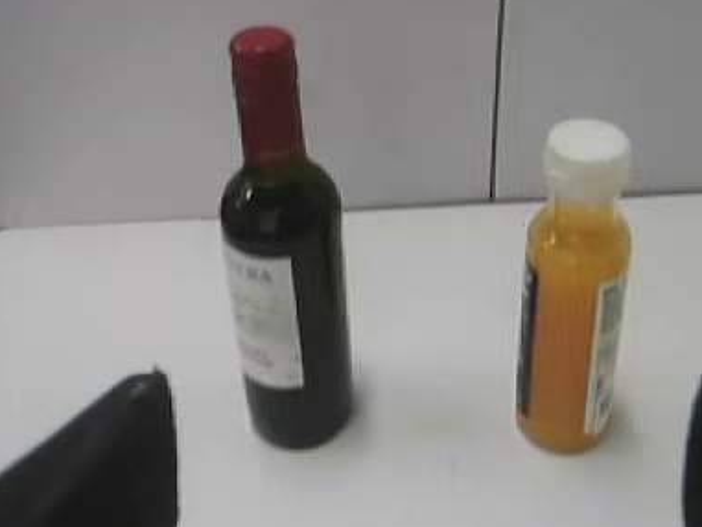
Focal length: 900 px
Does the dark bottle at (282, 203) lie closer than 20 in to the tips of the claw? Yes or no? Yes.
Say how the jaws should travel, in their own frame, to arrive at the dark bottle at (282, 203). Left: 2.6 in, down: 3.1 in and forward: 11.8 in.
